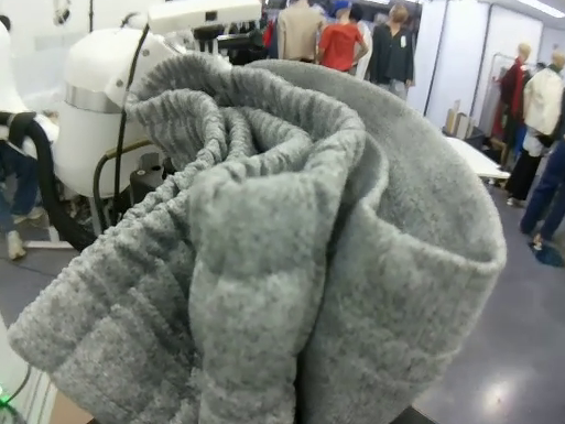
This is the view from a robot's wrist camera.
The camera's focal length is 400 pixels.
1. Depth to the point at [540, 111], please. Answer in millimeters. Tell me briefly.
The point at [540, 111] has a depth from the camera of 3148 millimeters.
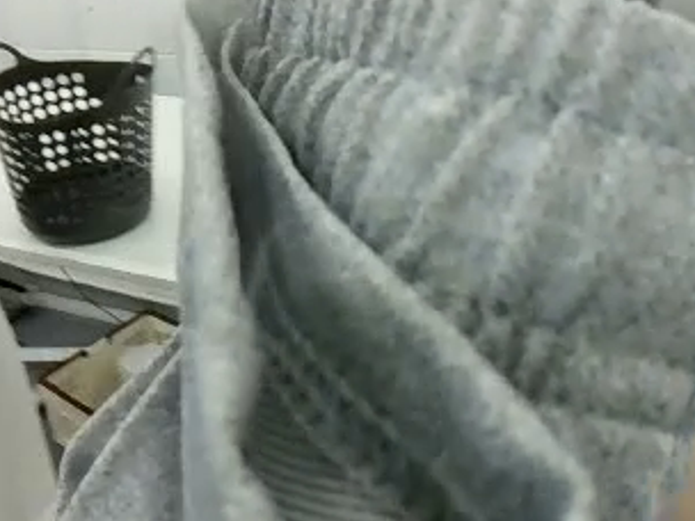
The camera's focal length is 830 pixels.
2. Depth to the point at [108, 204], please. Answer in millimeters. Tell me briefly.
The point at [108, 204] has a depth from the camera of 1047 millimeters.
